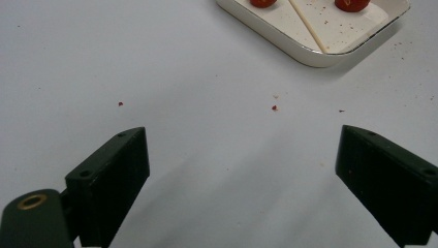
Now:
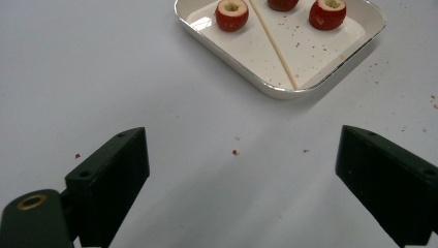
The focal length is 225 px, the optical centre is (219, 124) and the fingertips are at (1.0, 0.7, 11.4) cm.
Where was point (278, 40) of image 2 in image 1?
[308, 18]
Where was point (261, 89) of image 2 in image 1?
[294, 55]
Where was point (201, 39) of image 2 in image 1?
[236, 9]
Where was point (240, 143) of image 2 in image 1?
[278, 101]
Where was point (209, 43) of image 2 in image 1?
[244, 11]
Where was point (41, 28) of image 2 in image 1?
out of view
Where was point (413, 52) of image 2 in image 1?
[435, 35]
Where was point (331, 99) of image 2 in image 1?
[360, 70]
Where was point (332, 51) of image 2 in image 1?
[358, 29]
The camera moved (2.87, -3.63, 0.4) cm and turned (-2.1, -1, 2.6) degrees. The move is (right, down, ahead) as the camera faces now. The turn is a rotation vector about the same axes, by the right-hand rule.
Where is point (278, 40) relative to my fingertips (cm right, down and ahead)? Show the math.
In image 1: (308, 18)
Lens distortion: small
Corrected for the turn = (308, 18) rotated by (2.1, 1, -2.6) degrees = (309, 3)
Disparity in y = 3 - 40 = -37 px
Pixels from centre = 3 - 124 = -121 px
Depth = (focal length * move down - pixels from centre * move ahead) / disparity = (225 * (-3.63) - (-121) * 0.4) / (-37) = (-816.75 - (-48.4)) / (-37) = -768.35 / (-37) = 20.8 cm
Right of the camera = (x - centre x) * depth / focal length = (278 - 219) * 20.8 / 225 = 5.5 cm
Down from the camera = (y - centre y) * depth / focal length = (40 - 124) * 20.8 / 225 = -7.8 cm
Offset = (right, down, depth) - fingertips = (5.5, -7.8, 20.8) - (1.0, 0.7, 11.4) = (4.5, -8.5, 9.4) cm
Is that point where the fingertips would close? no
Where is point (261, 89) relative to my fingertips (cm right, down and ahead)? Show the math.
In image 1: (294, 55)
Lens distortion: small
Corrected for the turn = (294, 55) rotated by (2.1, 1, -2.6) degrees = (296, 42)
Disparity in y = 42 - 89 = -47 px
Pixels from centre = 42 - 124 = -82 px
Depth = (focal length * move down - pixels from centre * move ahead) / disparity = (225 * (-3.63) - (-82) * 0.4) / (-47) = (-816.75 - (-32.8)) / (-47) = -783.95 / (-47) = 16.7 cm
Right of the camera = (x - centre x) * depth / focal length = (261 - 219) * 16.7 / 225 = 3.1 cm
Down from the camera = (y - centre y) * depth / focal length = (89 - 124) * 16.7 / 225 = -2.6 cm
Offset = (right, down, depth) - fingertips = (3.1, -2.6, 16.7) - (1.0, 0.7, 11.4) = (2.1, -3.3, 5.3) cm
Is that point where the fingertips would close? no
